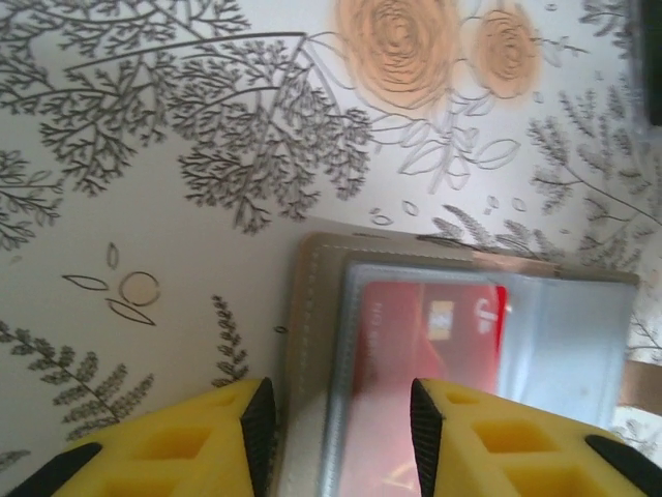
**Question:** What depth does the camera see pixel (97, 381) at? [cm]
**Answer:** 8.1

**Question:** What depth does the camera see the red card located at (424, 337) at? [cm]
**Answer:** 10.9

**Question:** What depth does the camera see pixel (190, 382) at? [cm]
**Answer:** 9.0

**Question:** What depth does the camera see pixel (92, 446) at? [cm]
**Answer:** 6.2

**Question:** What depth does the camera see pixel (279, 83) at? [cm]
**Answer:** 9.2

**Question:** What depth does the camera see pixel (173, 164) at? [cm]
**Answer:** 8.3

